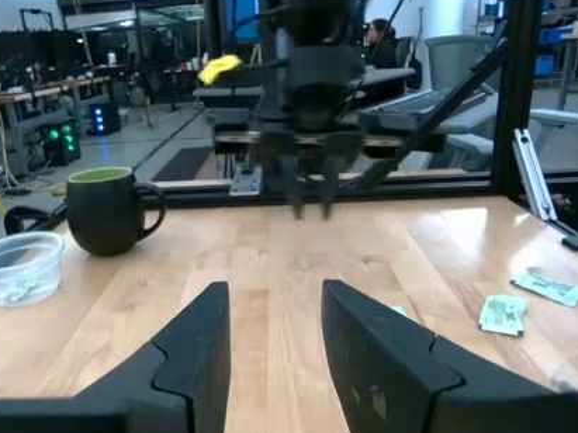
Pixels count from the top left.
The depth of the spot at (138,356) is 7 cm.
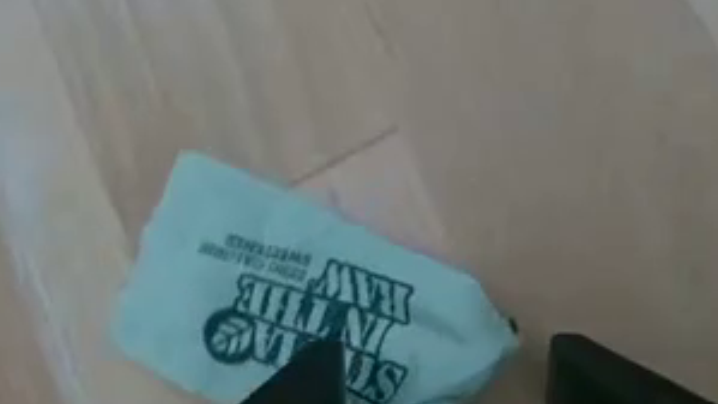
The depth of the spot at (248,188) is 13 cm.
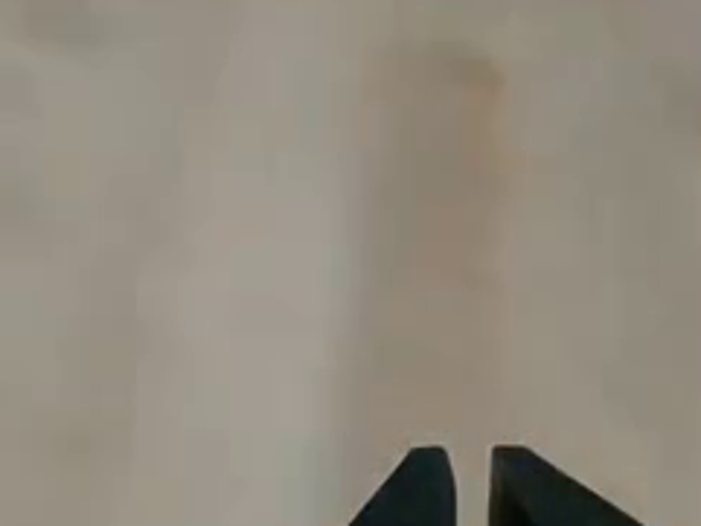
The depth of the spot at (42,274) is 26 cm.
